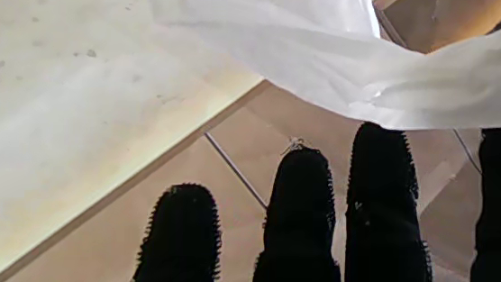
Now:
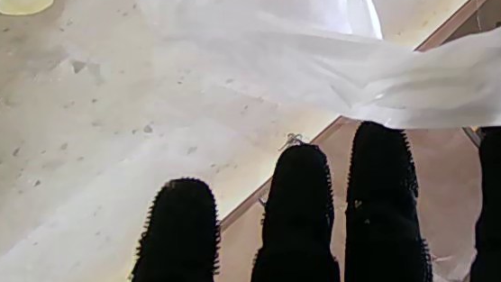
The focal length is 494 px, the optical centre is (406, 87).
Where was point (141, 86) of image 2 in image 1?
[87, 9]
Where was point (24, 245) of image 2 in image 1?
out of view
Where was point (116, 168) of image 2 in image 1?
[56, 90]
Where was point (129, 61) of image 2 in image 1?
out of view
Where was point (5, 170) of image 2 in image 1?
out of view
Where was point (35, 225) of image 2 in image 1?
out of view
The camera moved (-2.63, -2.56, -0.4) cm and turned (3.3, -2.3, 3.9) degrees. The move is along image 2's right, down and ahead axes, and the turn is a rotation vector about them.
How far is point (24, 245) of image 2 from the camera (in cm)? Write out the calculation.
In image 1: out of view, so can't triangulate
Depth by eye ~ 42.4 cm
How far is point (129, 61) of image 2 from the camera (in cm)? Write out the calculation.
In image 1: out of view, so can't triangulate
Depth by eye ~ 47.4 cm
